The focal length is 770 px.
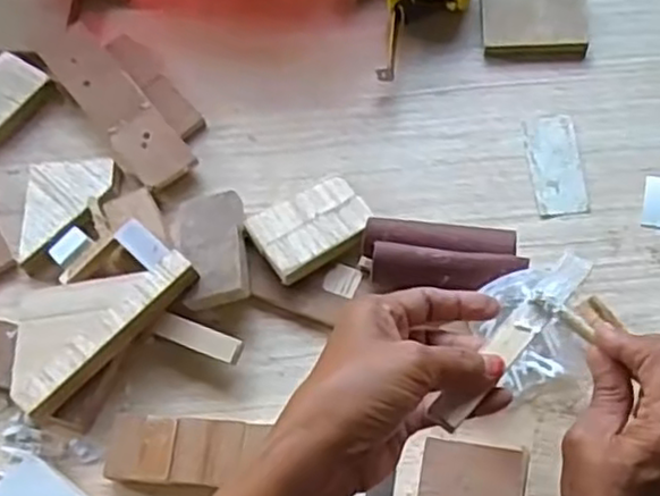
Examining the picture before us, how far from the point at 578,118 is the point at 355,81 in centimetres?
17.4

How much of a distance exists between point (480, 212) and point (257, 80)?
0.681 feet

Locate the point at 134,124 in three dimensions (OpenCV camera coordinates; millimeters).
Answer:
(-143, -91, 595)

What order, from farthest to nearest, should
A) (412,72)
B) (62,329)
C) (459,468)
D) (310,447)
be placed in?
(412,72), (62,329), (459,468), (310,447)

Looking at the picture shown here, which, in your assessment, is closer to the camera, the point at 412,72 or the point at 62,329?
the point at 62,329

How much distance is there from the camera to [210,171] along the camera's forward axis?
58.4cm

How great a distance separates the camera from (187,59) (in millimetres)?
630

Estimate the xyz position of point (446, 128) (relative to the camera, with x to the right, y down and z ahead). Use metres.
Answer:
(0.088, -0.090, 0.583)

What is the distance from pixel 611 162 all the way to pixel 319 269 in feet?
0.748

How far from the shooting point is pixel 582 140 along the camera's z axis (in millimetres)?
561

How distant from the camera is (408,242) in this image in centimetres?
50.3

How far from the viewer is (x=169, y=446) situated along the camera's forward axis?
0.488 m

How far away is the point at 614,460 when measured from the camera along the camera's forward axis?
12.51 inches

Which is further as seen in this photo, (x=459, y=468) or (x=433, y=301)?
(x=459, y=468)

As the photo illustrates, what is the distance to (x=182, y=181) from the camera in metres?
0.582

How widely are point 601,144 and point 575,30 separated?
9.7 centimetres

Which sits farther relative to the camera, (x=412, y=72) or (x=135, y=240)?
(x=412, y=72)

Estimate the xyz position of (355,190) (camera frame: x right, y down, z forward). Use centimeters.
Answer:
(1.9, -4.2, 56.5)

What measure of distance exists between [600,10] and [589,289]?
0.792ft

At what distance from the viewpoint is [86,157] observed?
0.616 metres

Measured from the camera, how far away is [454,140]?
1.893 feet

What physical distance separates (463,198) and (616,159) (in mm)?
117

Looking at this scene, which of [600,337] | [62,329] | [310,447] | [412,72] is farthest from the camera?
[412,72]
